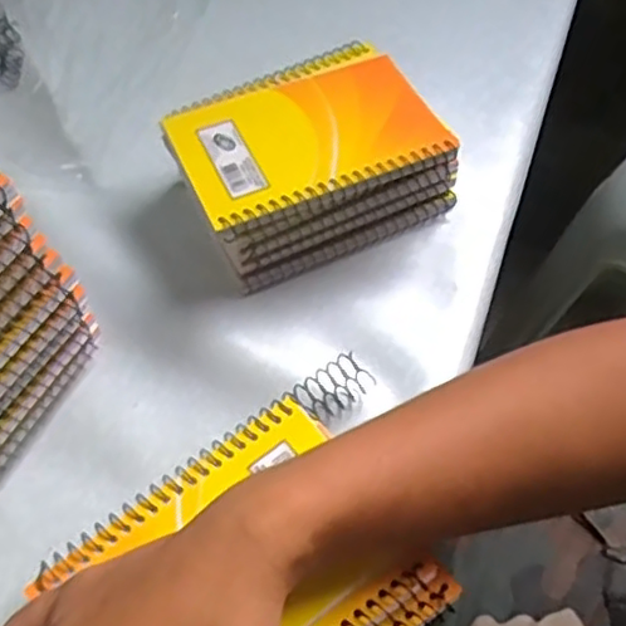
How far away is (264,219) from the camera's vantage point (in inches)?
14.07

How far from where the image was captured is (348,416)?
0.354 m

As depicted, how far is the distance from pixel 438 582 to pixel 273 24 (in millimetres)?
370

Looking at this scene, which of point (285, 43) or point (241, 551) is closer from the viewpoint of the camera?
point (241, 551)

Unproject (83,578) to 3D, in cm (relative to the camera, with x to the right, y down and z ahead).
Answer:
(-8.4, 9.7, 27.8)

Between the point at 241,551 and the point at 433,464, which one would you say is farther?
the point at 433,464

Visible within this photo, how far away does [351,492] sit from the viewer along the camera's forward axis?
10.22 inches

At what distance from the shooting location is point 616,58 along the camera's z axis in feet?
4.177

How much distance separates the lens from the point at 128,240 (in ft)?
1.345

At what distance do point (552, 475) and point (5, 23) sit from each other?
1.432 feet

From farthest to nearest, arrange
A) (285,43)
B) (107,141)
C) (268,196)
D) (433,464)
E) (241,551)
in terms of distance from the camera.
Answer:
(285,43) → (107,141) → (268,196) → (433,464) → (241,551)

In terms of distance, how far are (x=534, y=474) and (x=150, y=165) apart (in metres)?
0.276

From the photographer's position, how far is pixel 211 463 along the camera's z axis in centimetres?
32.1

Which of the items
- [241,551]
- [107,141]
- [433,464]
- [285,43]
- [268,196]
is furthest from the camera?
[285,43]

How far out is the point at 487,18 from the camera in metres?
0.519

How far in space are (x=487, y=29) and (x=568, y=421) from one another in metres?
0.325

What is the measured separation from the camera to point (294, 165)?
371mm

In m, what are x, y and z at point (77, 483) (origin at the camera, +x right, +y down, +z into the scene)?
(-0.105, 0.076, 0.340)

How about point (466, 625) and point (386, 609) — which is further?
point (466, 625)

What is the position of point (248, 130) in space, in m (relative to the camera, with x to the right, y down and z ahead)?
(-0.033, -0.093, 0.386)

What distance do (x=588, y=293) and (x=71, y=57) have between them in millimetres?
590

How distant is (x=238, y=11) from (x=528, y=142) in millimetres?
207

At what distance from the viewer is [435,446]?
0.274 m
